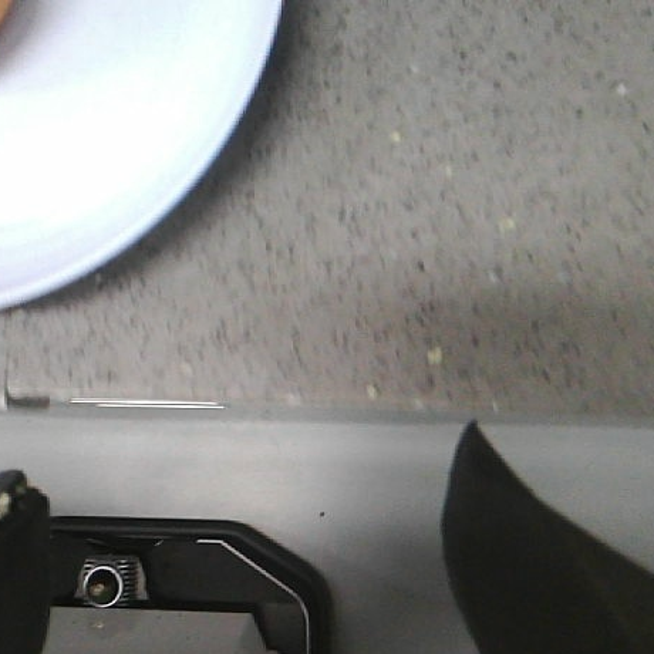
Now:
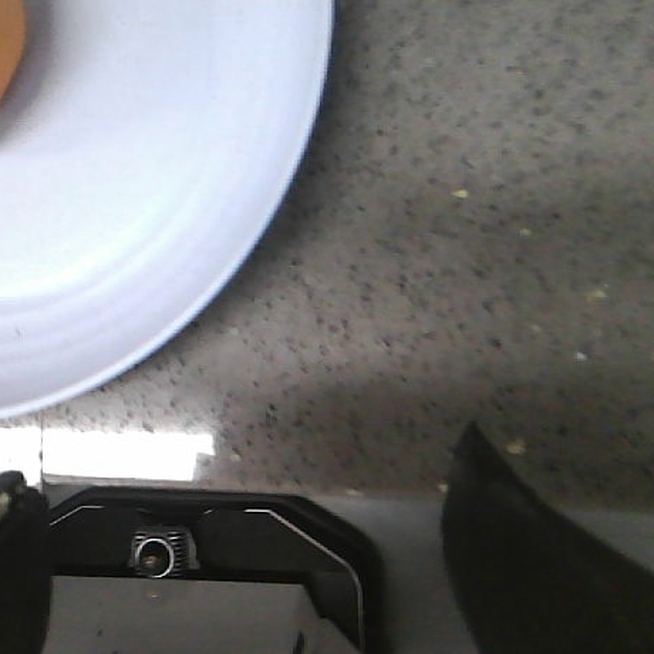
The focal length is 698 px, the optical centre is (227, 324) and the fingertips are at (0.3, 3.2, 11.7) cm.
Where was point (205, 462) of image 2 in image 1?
[160, 374]
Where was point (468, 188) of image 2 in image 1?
[401, 133]
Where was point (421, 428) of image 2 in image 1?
[354, 342]
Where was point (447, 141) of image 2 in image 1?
[384, 94]
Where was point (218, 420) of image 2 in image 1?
[173, 335]
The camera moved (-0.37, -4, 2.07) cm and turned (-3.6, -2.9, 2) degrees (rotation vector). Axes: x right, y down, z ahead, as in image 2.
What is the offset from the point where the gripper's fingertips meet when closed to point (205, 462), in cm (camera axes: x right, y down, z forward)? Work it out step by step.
Match in image 1: (160, 374)
Lens distortion: small
Without the rotation = (160, 374) rotated by (3.6, 2.9, -2) degrees = (197, 332)
Parallax in y = 332 - 462 = -130 px
Pixels from centre = 332 - 324 = 8 px
Depth = (focal length * move down - pixels from centre * move ahead) / parallax = (698 * (-4) - 8 * 2.07) / (-130) = (-2792 - 16.56) / (-130) = -2808.56 / (-130) = 21.6 cm
Right of the camera = (x - centre x) * depth / focal length = (205 - 227) * 21.6 / 698 = -0.7 cm
Down from the camera = (y - centre y) * depth / focal length = (462 - 324) * 21.6 / 698 = 4.3 cm
From the fingertips = (right, down, depth) - fingertips = (-0.7, 4.3, 21.6) - (0.3, 3.2, 11.7) = (-1.0, 1.1, 9.9) cm
Would the fingertips close on that exact spot? no
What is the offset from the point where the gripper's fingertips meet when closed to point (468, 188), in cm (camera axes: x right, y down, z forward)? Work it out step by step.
Match in image 1: (401, 133)
Lens distortion: small
Without the rotation = (401, 133) rotated by (3.6, 2.9, -2) degrees = (435, 75)
Parallax in y = 75 - 188 = -113 px
Pixels from centre = 75 - 324 = -249 px
Depth = (focal length * move down - pixels from centre * move ahead) / parallax = (698 * (-4) - (-249) * 2.07) / (-113) = (-2792 - (-515.43)) / (-113) = -2276.57 / (-113) = 20.1 cm
Right of the camera = (x - centre x) * depth / focal length = (468 - 227) * 20.1 / 698 = 6.9 cm
Down from the camera = (y - centre y) * depth / focal length = (188 - 324) * 20.1 / 698 = -3.9 cm
From the fingertips = (right, down, depth) - fingertips = (6.9, -3.9, 20.1) - (0.3, 3.2, 11.7) = (6.6, -7.1, 8.4) cm
Would the fingertips close on that exact spot? no
